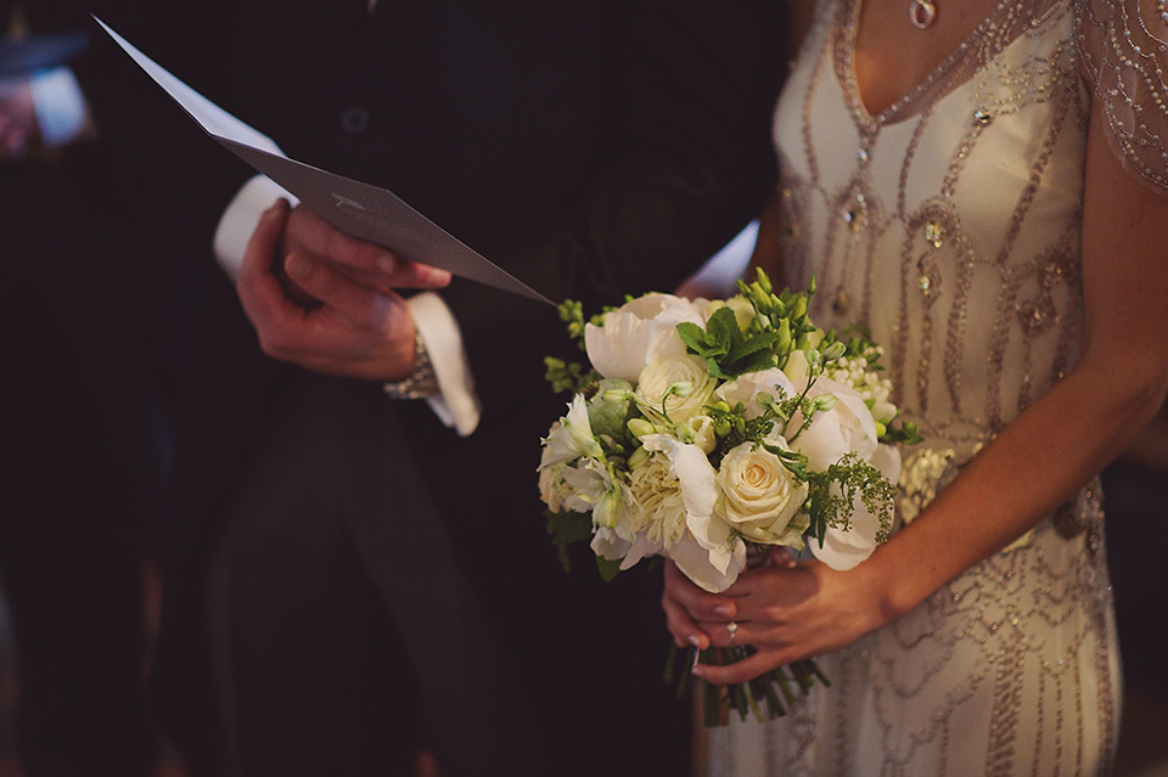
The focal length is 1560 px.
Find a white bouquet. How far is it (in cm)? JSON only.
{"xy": [722, 446], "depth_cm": 87.9}
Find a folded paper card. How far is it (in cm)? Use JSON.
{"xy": [336, 189], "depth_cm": 91.1}
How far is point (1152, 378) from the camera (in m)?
0.934
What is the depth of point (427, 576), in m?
1.245
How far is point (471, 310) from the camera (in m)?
1.164
